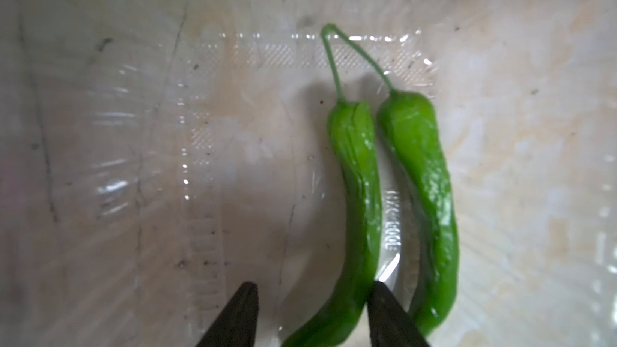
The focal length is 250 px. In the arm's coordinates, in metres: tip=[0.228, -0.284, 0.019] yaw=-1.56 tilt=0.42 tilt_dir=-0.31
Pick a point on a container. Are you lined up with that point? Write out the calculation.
Container: pixel (143, 185)
Spot straight below the gripper: (305, 278)
Offset right in the picture ~ -0.062 m
Offset up in the picture ~ 0.040 m
Picture right, in the arm's axes = (cos(yaw), sin(yaw)) = (cos(-1.56), sin(-1.56)) = (0.011, -1.000)
Picture up, in the arm's axes = (-sin(yaw), cos(yaw)) = (1.000, 0.011)
Move = offset right * picture right + offset up * picture up = -0.062 * (0.011, -1.000) + 0.040 * (1.000, 0.011) = (0.039, 0.062) m
Target = tip + move = (0.228, -0.284) + (0.039, 0.062) = (0.267, -0.222) m
Length of the move = sqrt(0.039**2 + 0.062**2) = 0.073 m
Lined up (within 0.02 m)? 0.073 >= 0.02, so no
